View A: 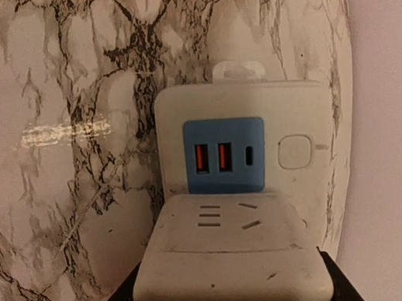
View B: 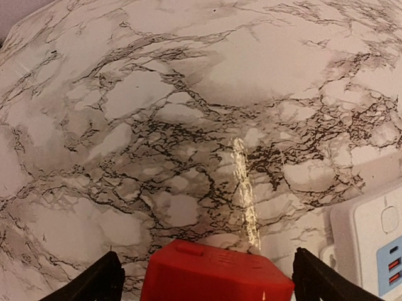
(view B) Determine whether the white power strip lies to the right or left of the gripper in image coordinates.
Right
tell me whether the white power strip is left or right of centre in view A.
Right
